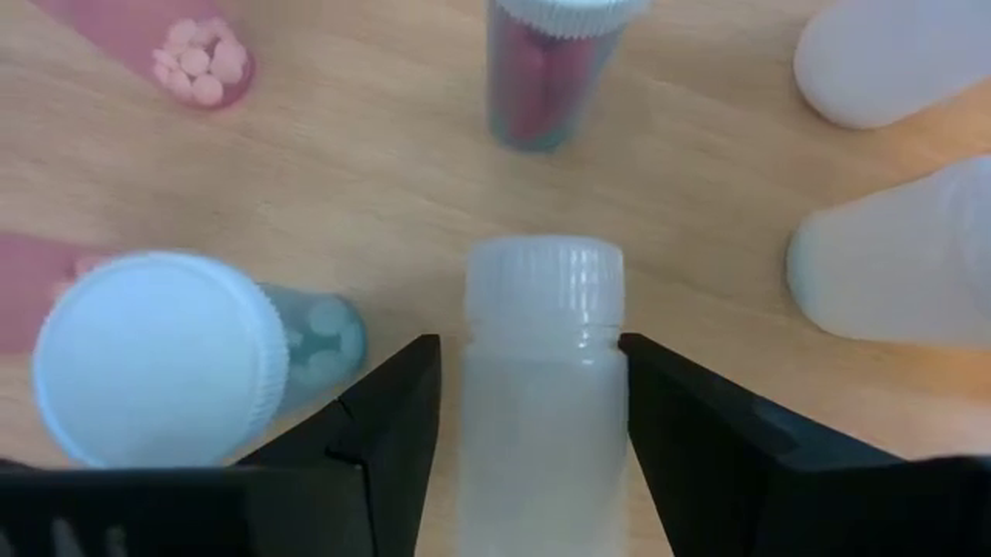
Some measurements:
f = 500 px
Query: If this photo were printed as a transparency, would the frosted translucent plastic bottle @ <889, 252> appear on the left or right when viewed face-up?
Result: Right.
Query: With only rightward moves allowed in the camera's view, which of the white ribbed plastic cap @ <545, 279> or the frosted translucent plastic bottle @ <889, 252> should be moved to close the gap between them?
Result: The white ribbed plastic cap.
